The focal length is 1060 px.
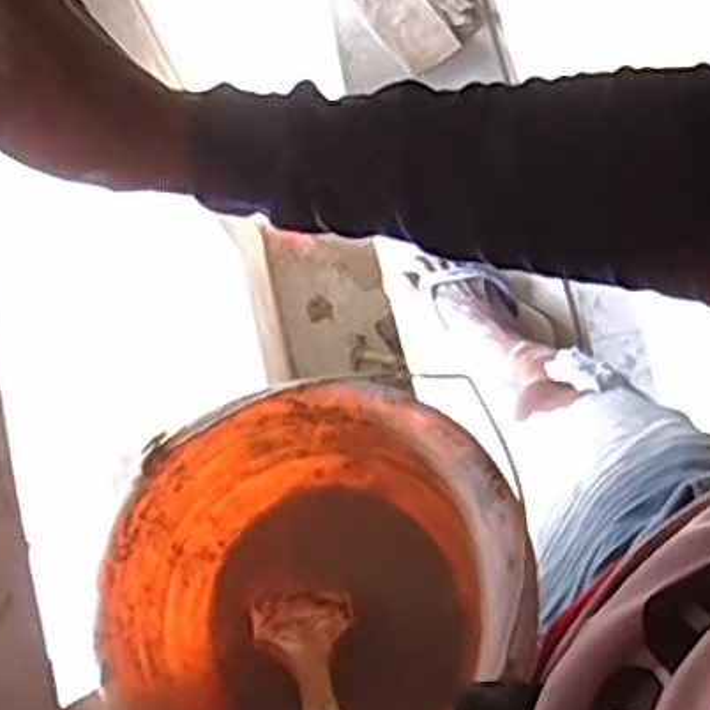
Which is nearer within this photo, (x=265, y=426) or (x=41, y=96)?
(x=41, y=96)

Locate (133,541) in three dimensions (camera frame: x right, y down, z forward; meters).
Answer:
(-0.127, 0.106, 0.622)

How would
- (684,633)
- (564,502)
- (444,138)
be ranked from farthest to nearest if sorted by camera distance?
1. (564,502)
2. (684,633)
3. (444,138)

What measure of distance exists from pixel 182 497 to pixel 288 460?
7.4 centimetres

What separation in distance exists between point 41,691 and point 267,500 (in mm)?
210

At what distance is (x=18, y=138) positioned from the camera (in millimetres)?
411

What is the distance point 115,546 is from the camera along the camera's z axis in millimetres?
614

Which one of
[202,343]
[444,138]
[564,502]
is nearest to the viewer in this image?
[444,138]

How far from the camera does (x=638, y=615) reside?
1.495 feet

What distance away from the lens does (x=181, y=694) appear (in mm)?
630

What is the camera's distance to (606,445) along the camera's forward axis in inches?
28.78

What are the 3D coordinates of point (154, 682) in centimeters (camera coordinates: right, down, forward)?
(-11.2, 18.2, 60.8)

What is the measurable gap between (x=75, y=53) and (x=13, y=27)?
0.024 m

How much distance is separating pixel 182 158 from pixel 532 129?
13.9 centimetres

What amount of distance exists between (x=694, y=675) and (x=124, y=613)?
327 millimetres

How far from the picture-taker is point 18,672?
0.508 m

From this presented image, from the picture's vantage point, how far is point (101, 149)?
0.417 metres

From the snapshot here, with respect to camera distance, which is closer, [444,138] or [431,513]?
[444,138]

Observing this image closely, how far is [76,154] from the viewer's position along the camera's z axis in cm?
41.7

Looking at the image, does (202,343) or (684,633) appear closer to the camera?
(684,633)

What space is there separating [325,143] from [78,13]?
116mm

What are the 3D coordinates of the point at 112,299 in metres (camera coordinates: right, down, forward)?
(-0.422, -0.098, 1.855)

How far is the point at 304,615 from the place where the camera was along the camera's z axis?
67.9 cm
